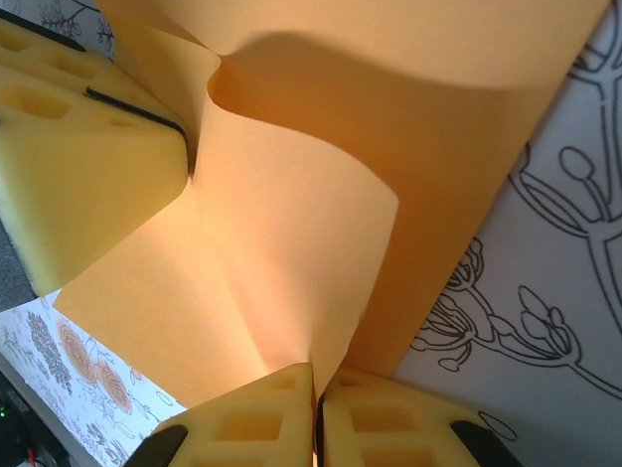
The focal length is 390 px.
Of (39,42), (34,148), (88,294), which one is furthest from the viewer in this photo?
(88,294)

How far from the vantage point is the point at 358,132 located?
0.07 meters

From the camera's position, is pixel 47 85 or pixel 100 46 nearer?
pixel 47 85

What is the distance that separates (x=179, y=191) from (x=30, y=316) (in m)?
0.24

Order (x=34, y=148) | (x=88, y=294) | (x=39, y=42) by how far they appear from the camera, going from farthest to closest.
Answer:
(x=88, y=294) > (x=39, y=42) > (x=34, y=148)

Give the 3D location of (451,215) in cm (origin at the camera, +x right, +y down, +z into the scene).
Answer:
(2.2, -0.3, 6.0)

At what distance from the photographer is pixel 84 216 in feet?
0.24

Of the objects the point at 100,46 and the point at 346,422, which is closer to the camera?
the point at 346,422

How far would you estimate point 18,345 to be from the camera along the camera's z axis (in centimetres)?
31.9

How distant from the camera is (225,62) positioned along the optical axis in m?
0.08

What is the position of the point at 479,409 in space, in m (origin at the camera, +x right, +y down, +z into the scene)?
(0.030, 0.032, 0.069)

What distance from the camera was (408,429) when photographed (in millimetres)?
67

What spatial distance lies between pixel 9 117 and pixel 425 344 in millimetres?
80

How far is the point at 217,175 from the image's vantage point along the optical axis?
0.09 meters

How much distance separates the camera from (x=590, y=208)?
0.05m

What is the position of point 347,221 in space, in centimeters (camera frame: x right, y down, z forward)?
(0.7, -0.2, 7.2)

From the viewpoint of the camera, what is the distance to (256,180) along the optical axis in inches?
3.17

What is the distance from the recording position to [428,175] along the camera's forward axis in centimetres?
6.0

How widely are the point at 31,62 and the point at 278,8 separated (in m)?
0.05

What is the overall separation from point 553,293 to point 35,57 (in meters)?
0.11

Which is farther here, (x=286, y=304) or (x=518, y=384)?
(x=286, y=304)

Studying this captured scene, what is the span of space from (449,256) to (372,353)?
28mm

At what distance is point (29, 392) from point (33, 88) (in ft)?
1.32
